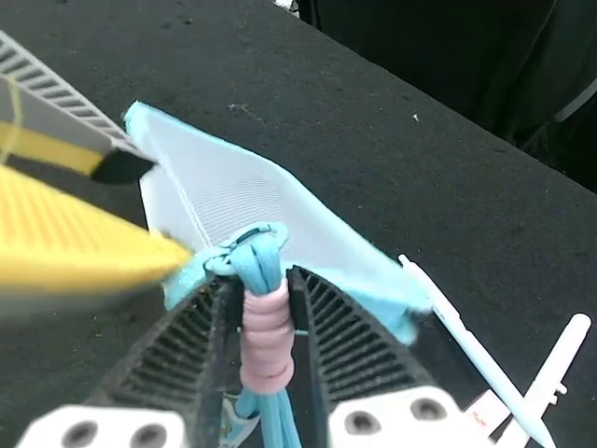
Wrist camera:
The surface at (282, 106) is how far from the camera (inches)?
Roughly 16.6 inches.
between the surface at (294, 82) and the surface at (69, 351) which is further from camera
The surface at (294, 82).
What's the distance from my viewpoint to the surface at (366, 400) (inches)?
Roughly 3.2 inches.
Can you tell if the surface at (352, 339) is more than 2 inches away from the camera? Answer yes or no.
Yes.
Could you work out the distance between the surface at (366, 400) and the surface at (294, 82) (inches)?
Roughly 16.4 inches.
